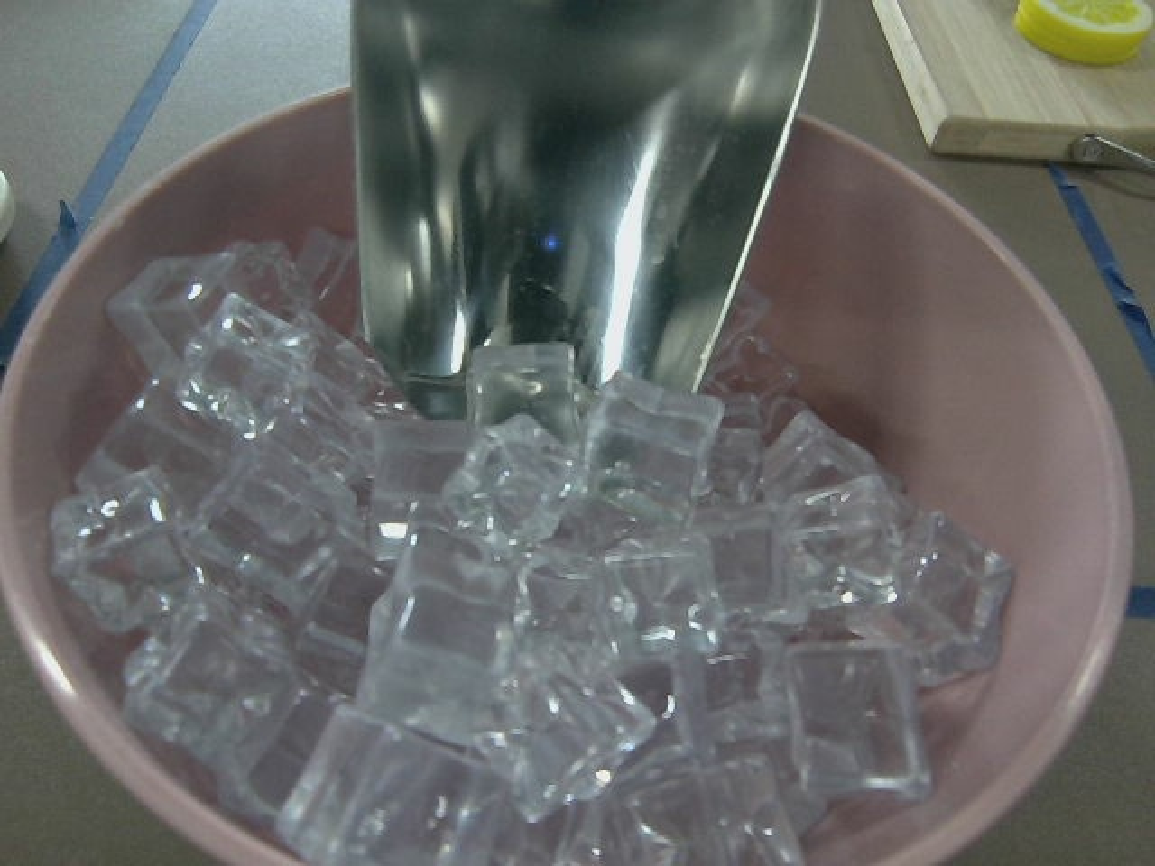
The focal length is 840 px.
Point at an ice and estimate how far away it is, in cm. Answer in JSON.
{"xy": [121, 558], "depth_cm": 14.9}
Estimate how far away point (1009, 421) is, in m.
0.183
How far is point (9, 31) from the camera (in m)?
0.381
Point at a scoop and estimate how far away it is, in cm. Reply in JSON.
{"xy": [567, 157], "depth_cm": 19.2}
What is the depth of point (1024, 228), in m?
0.346
